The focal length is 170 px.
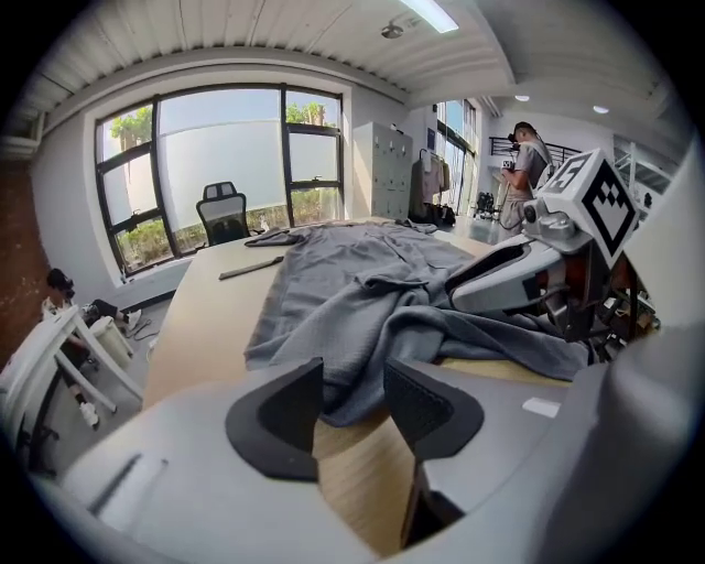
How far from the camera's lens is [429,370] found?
0.225 ft

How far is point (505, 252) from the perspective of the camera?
0.137m

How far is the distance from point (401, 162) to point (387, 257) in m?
2.541

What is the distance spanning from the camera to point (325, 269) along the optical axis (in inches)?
13.41

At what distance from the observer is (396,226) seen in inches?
27.91

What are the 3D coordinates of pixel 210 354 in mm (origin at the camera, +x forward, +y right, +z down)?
(161, -175, 95)

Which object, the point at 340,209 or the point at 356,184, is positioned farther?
the point at 340,209

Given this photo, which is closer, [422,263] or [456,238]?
[422,263]

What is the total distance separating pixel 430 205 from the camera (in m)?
3.040

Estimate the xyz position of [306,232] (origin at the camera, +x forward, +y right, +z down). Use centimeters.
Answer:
(61.2, -16.8, -17.5)

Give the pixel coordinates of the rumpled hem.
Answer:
(362,329)

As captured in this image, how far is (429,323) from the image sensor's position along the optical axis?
176 millimetres

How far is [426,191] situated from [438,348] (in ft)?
11.950

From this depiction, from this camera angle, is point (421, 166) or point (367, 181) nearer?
point (367, 181)

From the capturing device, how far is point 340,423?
4.25 inches

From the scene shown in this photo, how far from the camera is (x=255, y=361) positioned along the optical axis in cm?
15.1

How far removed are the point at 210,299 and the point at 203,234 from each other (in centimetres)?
234.0

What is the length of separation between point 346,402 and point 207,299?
1.025ft
